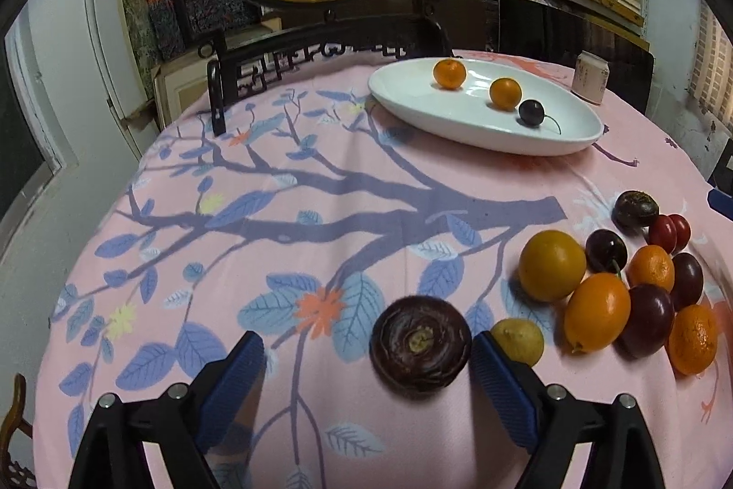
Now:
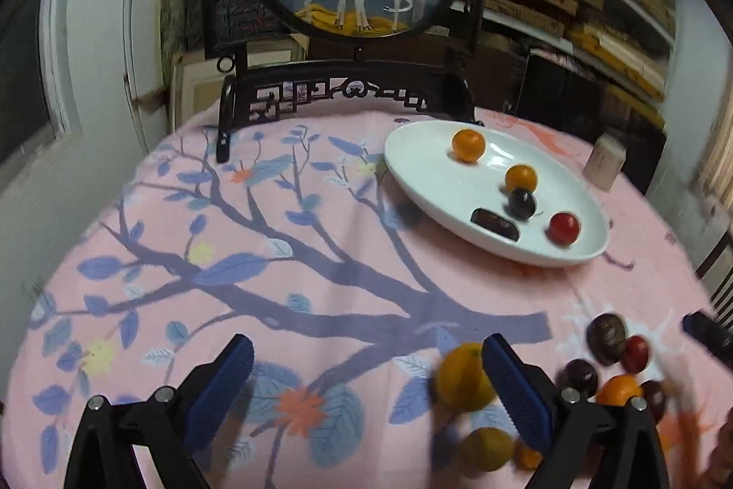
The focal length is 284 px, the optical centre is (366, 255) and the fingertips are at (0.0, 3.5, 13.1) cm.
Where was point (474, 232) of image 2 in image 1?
[466, 127]
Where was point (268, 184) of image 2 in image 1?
[266, 137]
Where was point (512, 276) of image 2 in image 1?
[512, 170]
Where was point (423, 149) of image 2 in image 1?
[407, 83]
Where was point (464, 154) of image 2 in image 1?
[447, 82]
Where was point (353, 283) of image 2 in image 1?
[357, 189]
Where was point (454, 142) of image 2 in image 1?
[435, 73]
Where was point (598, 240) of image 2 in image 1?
[591, 129]
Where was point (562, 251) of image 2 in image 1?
[555, 135]
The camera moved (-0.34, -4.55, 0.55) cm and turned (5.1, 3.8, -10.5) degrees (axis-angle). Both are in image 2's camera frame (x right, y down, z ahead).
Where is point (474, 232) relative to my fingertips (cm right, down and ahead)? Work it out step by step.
In image 1: (466, 127)
Lens distortion: too large to triangulate
Estimated depth ≈ 18.1 cm
Right of the camera ≈ 7.3 cm
Down from the camera ≈ -1.5 cm
From the fingertips = (right, down, depth) − fingertips = (7.3, -1.5, 18.1) − (0.0, 3.5, 13.1) = (7.3, -5.0, 5.0) cm
Between the fingers? no
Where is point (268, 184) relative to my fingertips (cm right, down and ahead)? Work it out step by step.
In image 1: (266, 137)
Lens distortion: too large to triangulate
Estimated depth ≈ 25.5 cm
Right of the camera ≈ -9.4 cm
Down from the camera ≈ -6.8 cm
From the fingertips = (right, down, depth) − fingertips = (-9.4, -6.8, 25.5) − (0.0, 3.5, 13.1) = (-9.4, -10.3, 12.4) cm
Between the fingers? no
